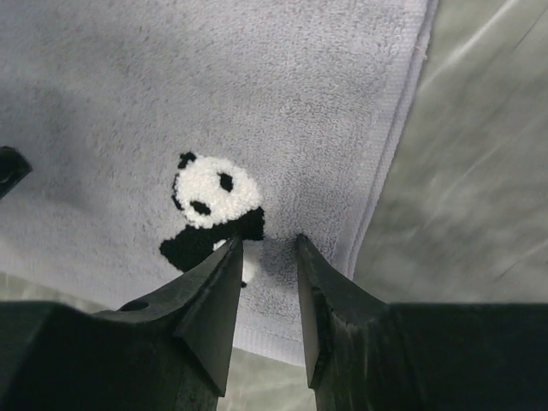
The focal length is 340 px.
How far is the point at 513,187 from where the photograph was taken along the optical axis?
12.0 centimetres

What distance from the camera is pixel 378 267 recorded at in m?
0.15

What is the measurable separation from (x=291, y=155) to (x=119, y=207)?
0.317 feet

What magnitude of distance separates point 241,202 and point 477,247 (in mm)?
98

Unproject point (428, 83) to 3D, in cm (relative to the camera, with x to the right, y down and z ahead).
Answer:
(5.0, -4.1, 11.4)

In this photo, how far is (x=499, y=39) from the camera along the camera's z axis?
104 mm

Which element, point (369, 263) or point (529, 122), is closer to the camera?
point (529, 122)

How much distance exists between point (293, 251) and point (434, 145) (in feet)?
0.24

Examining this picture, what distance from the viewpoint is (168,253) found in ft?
0.57

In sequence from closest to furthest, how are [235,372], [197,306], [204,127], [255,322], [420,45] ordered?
[197,306], [420,45], [204,127], [255,322], [235,372]

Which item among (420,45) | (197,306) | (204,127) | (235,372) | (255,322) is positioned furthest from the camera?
(235,372)

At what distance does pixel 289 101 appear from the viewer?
0.13 m

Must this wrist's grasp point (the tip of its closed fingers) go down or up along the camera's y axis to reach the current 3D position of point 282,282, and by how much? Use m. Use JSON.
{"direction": "down", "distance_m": 0.020}

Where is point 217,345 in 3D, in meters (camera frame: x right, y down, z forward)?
(-0.017, 0.038, 0.089)

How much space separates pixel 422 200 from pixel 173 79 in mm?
110

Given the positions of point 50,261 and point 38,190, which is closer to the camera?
point 38,190

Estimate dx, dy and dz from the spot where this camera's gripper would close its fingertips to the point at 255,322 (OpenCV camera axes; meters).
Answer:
(-0.008, 0.044, 0.029)

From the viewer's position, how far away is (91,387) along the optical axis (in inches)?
1.49

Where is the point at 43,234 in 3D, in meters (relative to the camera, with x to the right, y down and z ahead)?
(-0.139, 0.018, 0.196)

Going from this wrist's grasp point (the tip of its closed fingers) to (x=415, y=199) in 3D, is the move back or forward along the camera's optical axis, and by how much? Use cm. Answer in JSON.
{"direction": "back", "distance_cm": 1.8}

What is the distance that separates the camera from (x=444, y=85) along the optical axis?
0.370ft

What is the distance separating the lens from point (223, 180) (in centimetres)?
14.8

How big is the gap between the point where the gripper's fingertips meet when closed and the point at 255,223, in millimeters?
12

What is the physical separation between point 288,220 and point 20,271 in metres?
0.19

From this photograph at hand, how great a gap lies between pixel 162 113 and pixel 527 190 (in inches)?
5.69

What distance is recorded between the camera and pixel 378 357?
33 mm

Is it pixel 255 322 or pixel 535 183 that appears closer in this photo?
pixel 535 183
